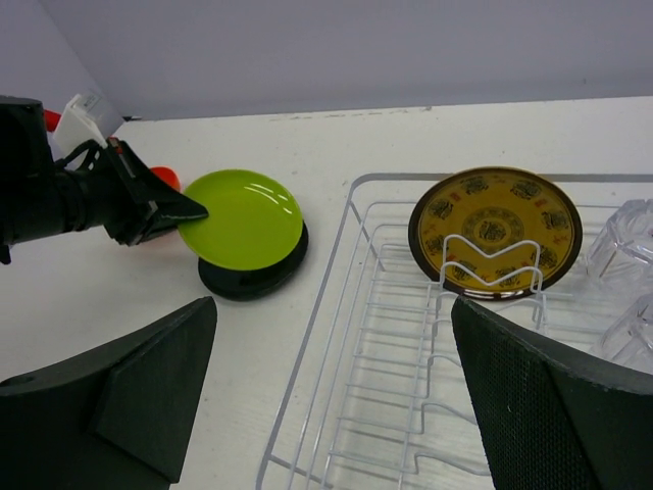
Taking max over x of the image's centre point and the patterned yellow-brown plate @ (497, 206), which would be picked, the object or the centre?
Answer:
The object
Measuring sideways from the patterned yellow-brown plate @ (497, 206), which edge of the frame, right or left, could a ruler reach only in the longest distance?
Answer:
Left
